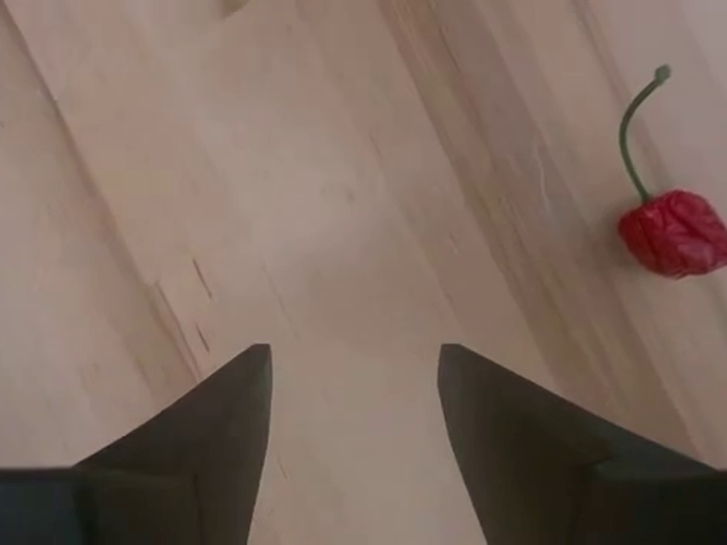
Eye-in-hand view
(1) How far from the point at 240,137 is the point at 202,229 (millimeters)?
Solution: About 34 millimeters
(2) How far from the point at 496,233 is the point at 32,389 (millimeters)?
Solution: About 185 millimeters
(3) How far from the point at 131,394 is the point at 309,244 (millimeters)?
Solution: About 90 millimeters
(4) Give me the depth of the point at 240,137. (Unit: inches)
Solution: About 6.4 inches
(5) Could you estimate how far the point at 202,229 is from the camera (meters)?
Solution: About 0.167 meters
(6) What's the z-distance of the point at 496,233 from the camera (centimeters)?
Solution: About 15.7 centimeters
